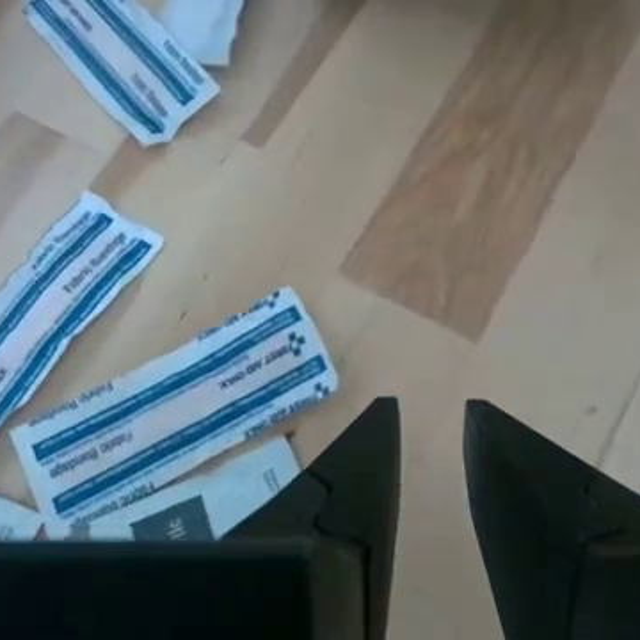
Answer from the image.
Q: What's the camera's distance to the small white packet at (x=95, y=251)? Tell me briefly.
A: Roughly 0.178 m from the viewpoint.
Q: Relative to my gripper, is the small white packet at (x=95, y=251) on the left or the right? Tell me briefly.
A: From what I can see, left.
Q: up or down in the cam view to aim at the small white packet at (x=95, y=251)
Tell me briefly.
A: Nudge it up.
